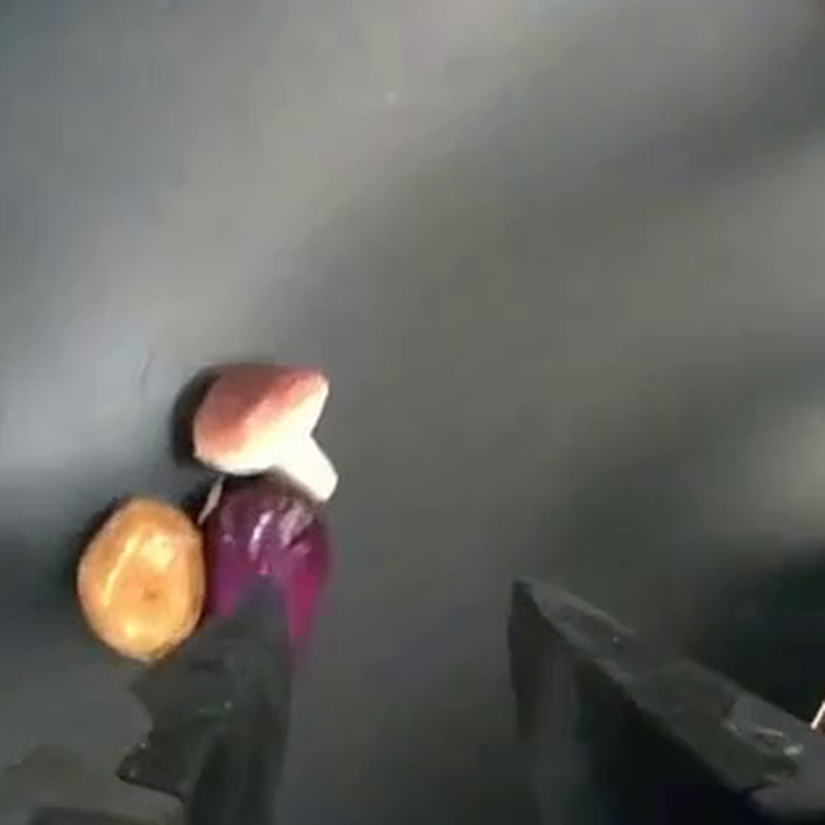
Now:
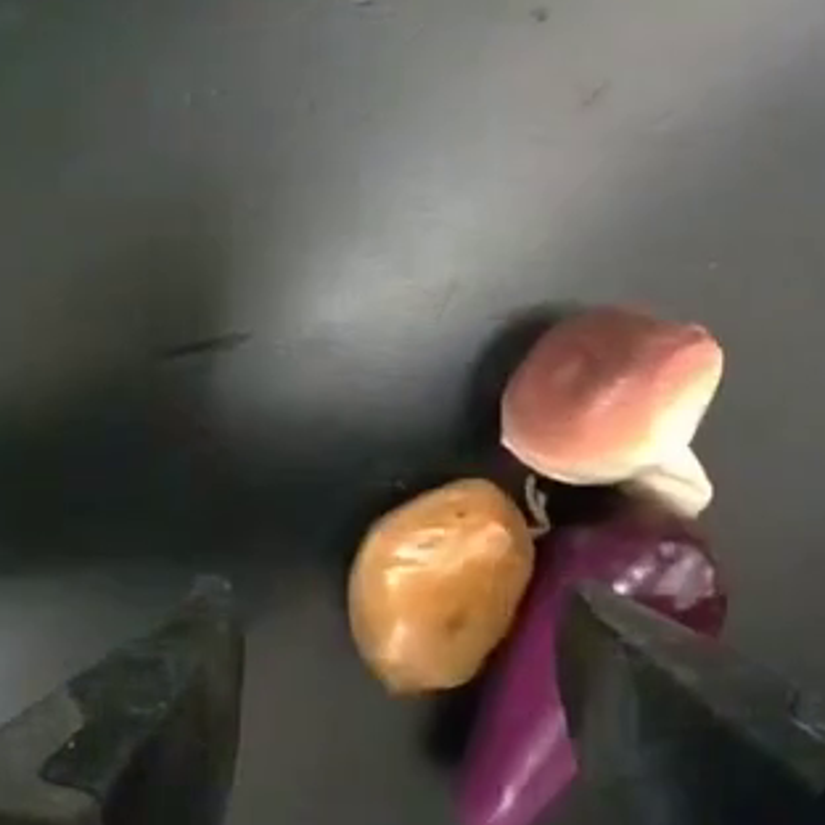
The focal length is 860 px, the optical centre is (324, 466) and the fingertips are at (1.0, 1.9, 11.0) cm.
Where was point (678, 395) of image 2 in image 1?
[298, 410]
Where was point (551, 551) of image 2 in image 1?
[208, 524]
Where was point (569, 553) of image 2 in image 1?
[219, 522]
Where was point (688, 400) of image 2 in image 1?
[305, 413]
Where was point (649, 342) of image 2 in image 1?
[277, 380]
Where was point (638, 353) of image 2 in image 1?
[271, 388]
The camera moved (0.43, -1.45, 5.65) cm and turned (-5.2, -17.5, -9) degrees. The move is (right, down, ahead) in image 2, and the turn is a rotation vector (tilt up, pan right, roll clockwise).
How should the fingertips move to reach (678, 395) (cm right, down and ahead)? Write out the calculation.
In image 1: (298, 410)
Lens distortion: small
With the camera's turn undone = (298, 410) rotated by (5.2, 17.5, 9) degrees = (583, 345)
Parallax in x = 583 - 678 = -95 px
Pixels from centre = 583 - 324 = 259 px
Depth = (focal length * move right - pixels from centre * move ahead) / parallax = (860 * 0.43 - 259 * 5.65) / (-95) = (369.8 - 1463.35) / (-95) = -1093.55 / (-95) = 11.5 cm
Right of the camera = (x - centre x) * depth / focal length = (678 - 324) * 11.5 / 860 = 4.7 cm
Down from the camera = (y - centre y) * depth / focal length = (395 - 466) * 11.5 / 860 = -0.9 cm
Offset = (right, down, depth) - fingertips = (4.7, -0.9, 11.5) - (1.0, 1.9, 11.0) = (3.7, -2.8, 0.5) cm
Would the fingertips close on that exact spot? no
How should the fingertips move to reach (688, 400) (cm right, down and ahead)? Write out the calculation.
In image 1: (305, 413)
Lens distortion: small
With the camera's turn undone = (305, 413) rotated by (5.2, 17.5, 9) degrees = (590, 349)
Parallax in x = 590 - 688 = -98 px
Pixels from centre = 590 - 324 = 266 px
Depth = (focal length * move right - pixels from centre * move ahead) / parallax = (860 * 0.43 - 266 * 5.65) / (-98) = (369.8 - 1502.9) / (-98) = -1133.1 / (-98) = 11.6 cm
Right of the camera = (x - centre x) * depth / focal length = (688 - 324) * 11.6 / 860 = 4.9 cm
Down from the camera = (y - centre y) * depth / focal length = (400 - 466) * 11.6 / 860 = -0.9 cm
Offset = (right, down, depth) - fingertips = (4.9, -0.9, 11.6) - (1.0, 1.9, 11.0) = (3.9, -2.8, 0.6) cm
Would the fingertips close on that exact spot? no
